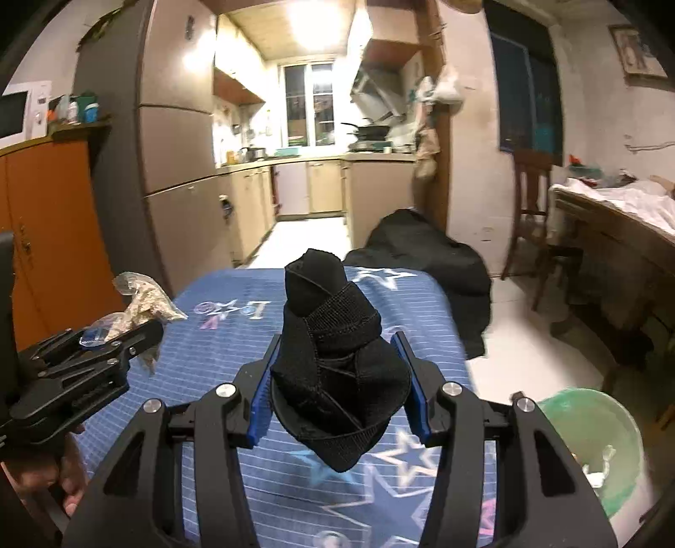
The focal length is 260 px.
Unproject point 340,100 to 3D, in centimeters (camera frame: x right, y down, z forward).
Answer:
(-0.5, -244.8, 293.2)

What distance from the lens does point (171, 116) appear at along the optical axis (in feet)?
2.405

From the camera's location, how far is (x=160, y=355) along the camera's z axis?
1.159 feet

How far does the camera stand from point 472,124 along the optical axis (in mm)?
1172

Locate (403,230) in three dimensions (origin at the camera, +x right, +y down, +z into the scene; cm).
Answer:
(35.4, -27.5, 142.1)

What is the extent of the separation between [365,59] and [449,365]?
7.437ft

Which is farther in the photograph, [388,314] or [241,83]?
[241,83]

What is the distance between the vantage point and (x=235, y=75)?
167.8 cm

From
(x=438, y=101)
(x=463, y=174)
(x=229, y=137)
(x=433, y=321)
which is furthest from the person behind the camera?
(x=229, y=137)

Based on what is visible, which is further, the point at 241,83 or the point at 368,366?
the point at 241,83

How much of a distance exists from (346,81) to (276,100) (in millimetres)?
992

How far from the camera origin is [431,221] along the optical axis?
1609 millimetres

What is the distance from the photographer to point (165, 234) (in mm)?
843

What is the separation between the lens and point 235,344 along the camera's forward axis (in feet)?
1.261

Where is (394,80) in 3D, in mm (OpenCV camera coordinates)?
(482, -1774, 1765)

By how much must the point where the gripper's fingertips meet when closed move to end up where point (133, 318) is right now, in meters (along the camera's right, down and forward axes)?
(-0.153, -0.008, 0.014)

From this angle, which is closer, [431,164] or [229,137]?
[431,164]

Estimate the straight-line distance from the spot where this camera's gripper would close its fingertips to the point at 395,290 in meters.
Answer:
0.387

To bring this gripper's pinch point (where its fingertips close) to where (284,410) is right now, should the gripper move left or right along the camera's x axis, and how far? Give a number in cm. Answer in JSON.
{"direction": "left", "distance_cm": 2.2}

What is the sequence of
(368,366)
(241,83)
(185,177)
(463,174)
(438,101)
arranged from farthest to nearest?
(241,83)
(463,174)
(438,101)
(185,177)
(368,366)

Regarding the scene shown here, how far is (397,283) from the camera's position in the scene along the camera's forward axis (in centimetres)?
52.7

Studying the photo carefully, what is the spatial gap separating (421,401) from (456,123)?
1.571 m

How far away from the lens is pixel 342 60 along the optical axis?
256.1 cm

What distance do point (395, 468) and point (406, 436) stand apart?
0.137 feet

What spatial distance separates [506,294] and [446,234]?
0.557 meters

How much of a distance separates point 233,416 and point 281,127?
3.761m

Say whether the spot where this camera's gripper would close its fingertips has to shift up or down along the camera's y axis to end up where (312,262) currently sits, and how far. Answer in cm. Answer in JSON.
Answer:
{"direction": "up", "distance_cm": 4.3}
